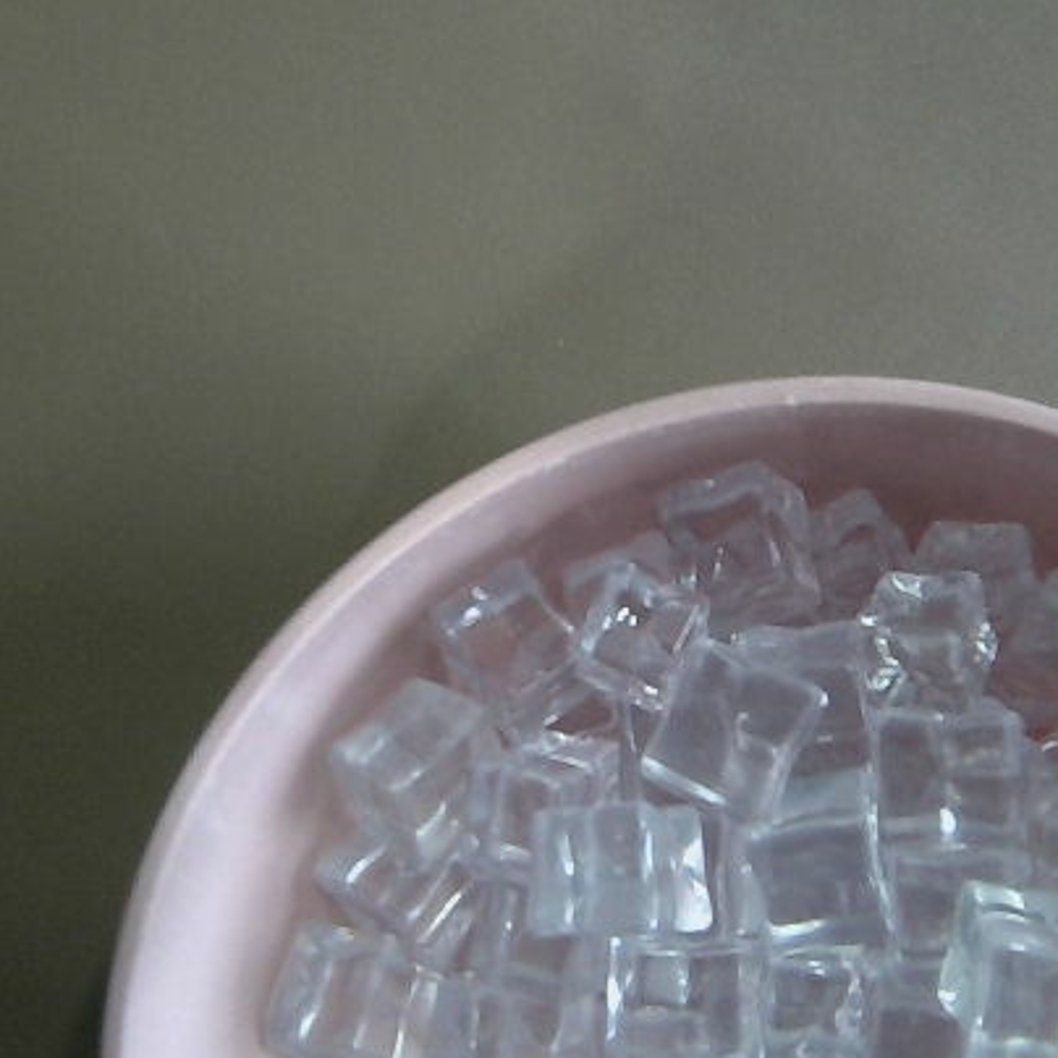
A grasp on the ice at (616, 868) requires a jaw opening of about 2.8 cm.
